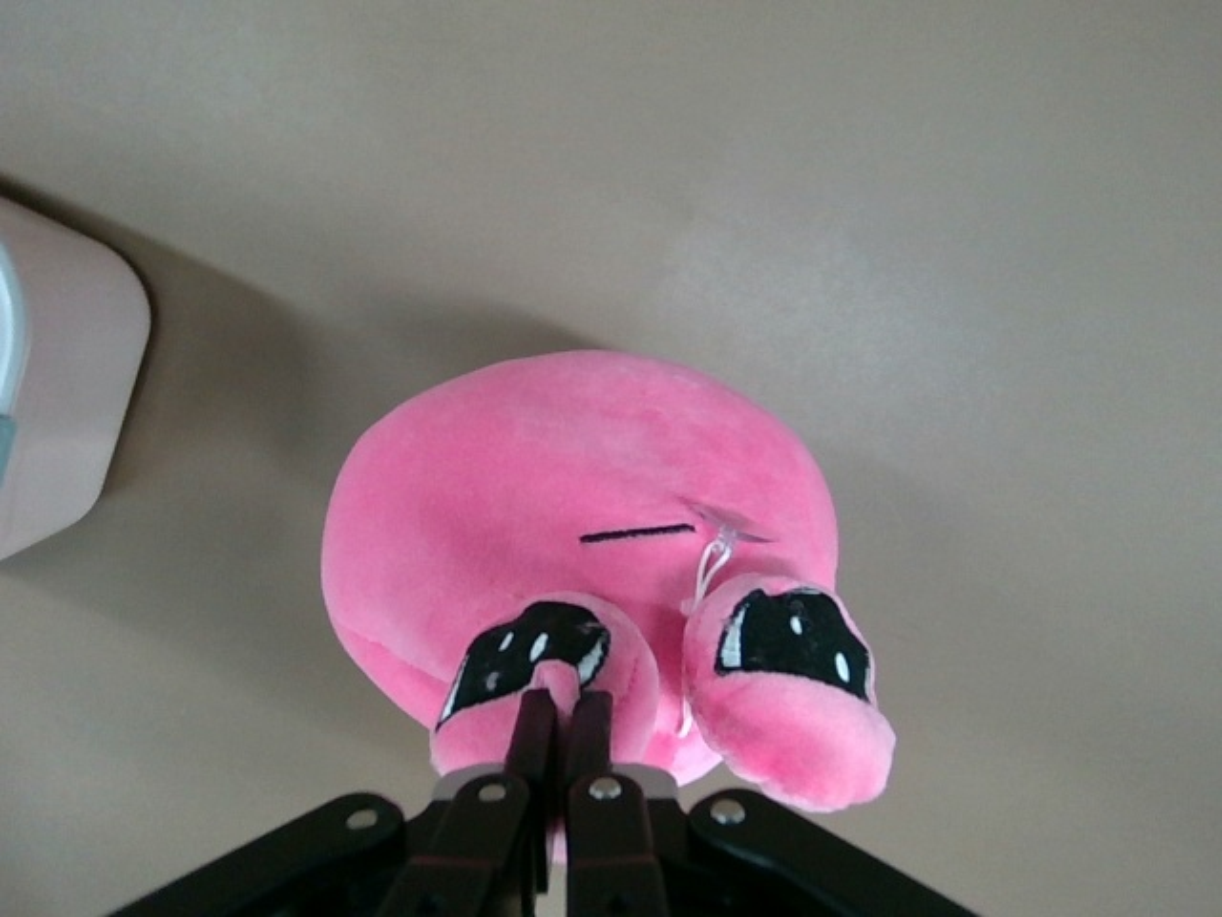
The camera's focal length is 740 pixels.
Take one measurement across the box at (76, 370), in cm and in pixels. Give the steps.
Physical span ≈ 18.0 cm
Opposite edges: (76, 232), (76, 522)
Apparent span = 522 - 232 = 290 px
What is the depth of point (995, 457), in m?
0.46
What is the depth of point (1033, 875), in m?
0.52
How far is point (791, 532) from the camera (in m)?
0.22
